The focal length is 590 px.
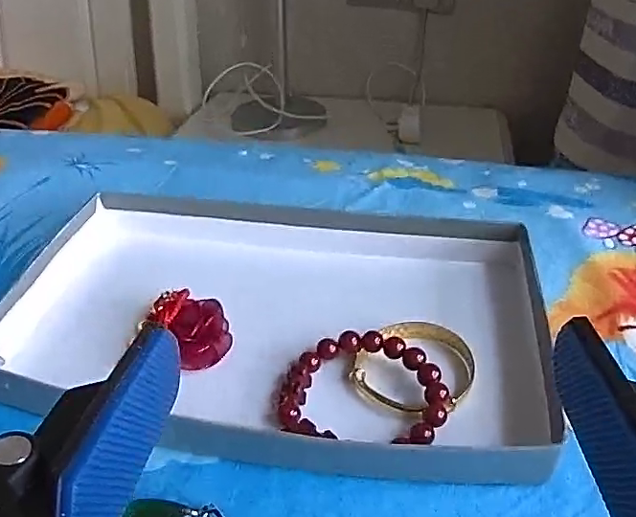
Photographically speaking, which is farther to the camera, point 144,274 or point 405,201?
point 405,201

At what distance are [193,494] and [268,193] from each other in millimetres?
254

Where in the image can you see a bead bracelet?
(360,380)

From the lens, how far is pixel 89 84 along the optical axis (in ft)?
3.414

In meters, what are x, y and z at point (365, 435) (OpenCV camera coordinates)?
(0.021, 0.085, 0.274)

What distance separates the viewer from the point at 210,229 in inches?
15.61

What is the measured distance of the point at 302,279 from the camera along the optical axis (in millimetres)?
370

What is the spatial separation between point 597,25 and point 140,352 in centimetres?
71.0

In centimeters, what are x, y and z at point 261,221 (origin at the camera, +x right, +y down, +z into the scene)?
(-3.8, -2.4, 39.0)

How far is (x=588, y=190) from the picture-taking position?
1.489 feet

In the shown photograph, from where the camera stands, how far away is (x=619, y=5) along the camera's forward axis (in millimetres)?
579

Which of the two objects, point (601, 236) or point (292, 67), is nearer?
point (601, 236)

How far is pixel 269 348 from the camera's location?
32.3 cm

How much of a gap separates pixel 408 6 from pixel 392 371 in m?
0.762

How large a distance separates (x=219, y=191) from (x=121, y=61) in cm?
69.4

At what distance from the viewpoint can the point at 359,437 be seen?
0.273m

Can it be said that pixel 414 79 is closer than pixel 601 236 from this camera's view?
No

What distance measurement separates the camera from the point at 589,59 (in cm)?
64.2
